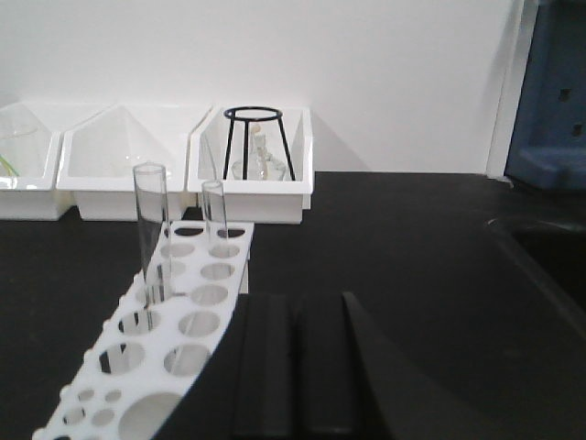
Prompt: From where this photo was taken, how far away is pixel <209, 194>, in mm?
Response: Looks like 321 millimeters.

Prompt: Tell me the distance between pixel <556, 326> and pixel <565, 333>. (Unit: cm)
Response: Just about 1.0 centimeters.

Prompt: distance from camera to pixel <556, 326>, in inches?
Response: It's 16.4 inches away.

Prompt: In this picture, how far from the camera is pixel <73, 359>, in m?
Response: The camera is 0.368 meters from pixel <73, 359>.

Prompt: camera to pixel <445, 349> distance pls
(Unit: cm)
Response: I'd estimate 38.8 centimeters.

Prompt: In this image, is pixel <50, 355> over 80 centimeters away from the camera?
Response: no

